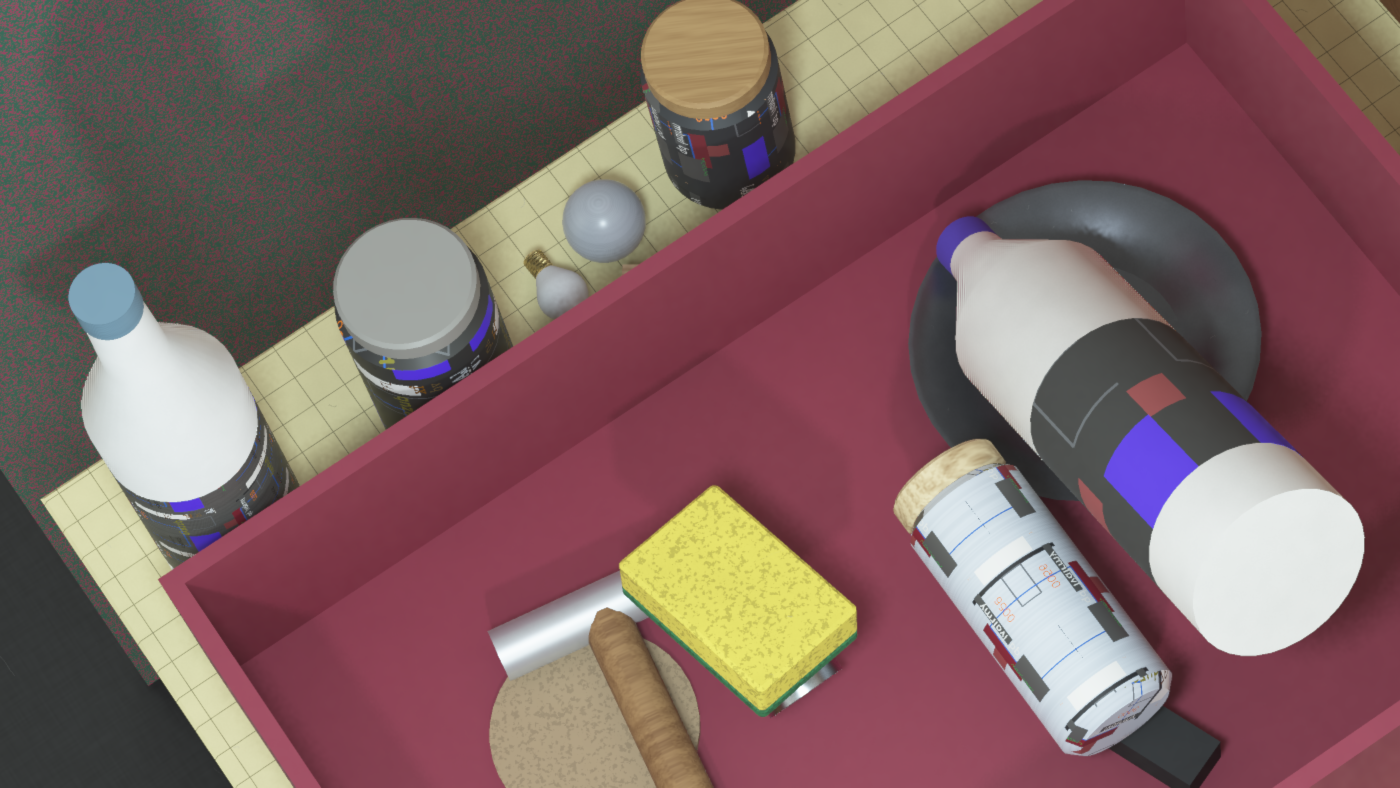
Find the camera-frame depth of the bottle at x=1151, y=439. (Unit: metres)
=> Approximately 2.01 metres
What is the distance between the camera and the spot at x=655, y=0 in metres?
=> Approximately 2.70 metres
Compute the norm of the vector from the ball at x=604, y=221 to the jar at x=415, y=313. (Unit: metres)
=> Approximately 0.16 metres
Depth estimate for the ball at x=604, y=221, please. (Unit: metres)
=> Approximately 2.24 metres
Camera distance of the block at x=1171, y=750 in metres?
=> Approximately 2.11 metres
